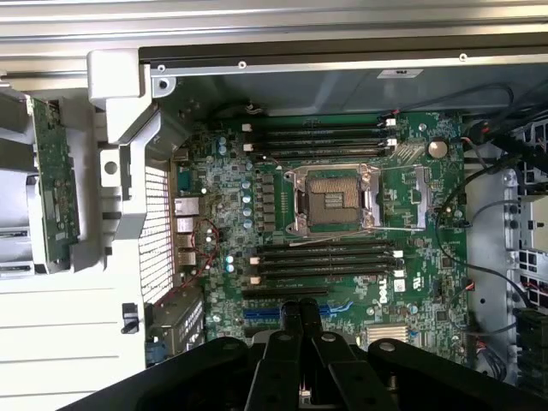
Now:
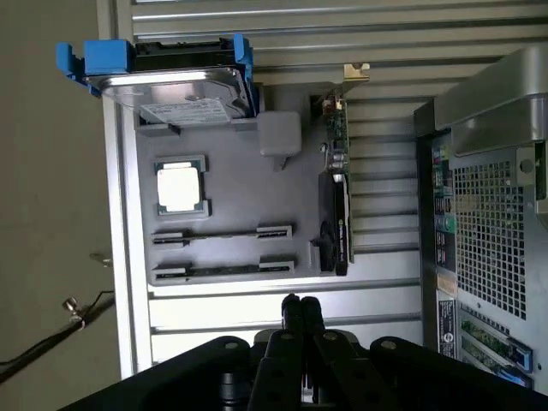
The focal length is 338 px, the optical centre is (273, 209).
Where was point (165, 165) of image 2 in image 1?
out of view
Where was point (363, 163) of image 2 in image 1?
hidden
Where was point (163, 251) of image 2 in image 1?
out of view
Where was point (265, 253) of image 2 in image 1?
[20, 253]
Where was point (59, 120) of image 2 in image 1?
out of view
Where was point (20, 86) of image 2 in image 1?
out of view
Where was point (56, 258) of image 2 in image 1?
out of view
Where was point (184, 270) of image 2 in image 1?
out of view
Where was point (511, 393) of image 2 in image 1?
on the gripper
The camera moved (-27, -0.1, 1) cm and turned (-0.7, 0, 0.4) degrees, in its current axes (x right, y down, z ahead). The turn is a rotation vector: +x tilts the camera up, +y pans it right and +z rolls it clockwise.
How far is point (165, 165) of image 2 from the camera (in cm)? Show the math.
Same point in image 1: out of view, so can't triangulate
Depth ~ 34.5 cm
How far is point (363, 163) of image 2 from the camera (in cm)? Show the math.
Same point in image 1: hidden, so can't triangulate
Depth ~ 36.4 cm
